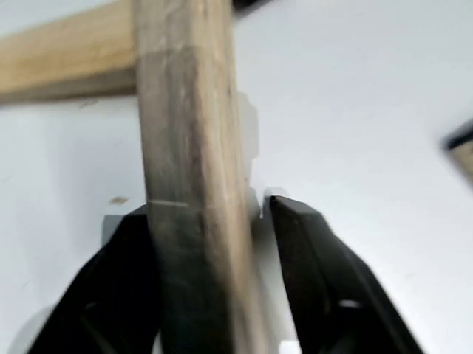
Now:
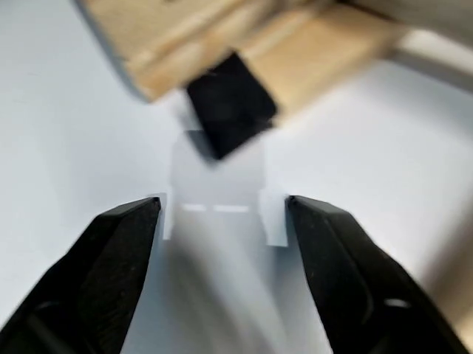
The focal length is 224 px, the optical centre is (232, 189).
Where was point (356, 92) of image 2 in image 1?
out of view
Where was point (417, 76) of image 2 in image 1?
out of view
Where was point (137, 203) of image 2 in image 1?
on the gripper
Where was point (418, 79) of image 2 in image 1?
out of view
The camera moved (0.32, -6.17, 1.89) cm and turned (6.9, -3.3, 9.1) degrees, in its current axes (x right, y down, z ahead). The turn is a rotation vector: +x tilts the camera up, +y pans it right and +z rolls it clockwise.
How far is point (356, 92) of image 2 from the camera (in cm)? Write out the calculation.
Same point in image 1: out of view, so can't triangulate
Depth ≈ 11.3 cm
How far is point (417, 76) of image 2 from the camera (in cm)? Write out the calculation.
Same point in image 1: out of view, so can't triangulate
Depth ≈ 11.1 cm
